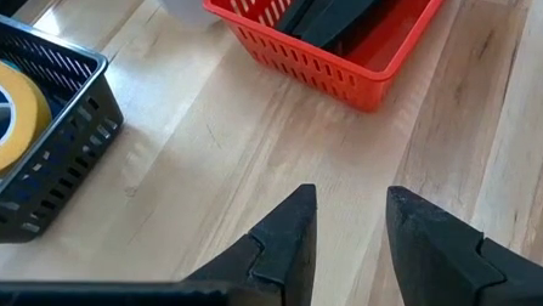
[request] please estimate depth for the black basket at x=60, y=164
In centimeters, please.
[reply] 22.4cm
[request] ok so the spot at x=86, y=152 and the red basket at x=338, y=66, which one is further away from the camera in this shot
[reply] the spot at x=86, y=152
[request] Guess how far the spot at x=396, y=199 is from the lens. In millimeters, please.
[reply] 93mm
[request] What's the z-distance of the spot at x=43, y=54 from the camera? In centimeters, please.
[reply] 24.6cm
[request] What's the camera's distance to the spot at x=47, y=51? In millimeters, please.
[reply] 241mm
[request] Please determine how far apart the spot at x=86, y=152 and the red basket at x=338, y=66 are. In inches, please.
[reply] 6.0in
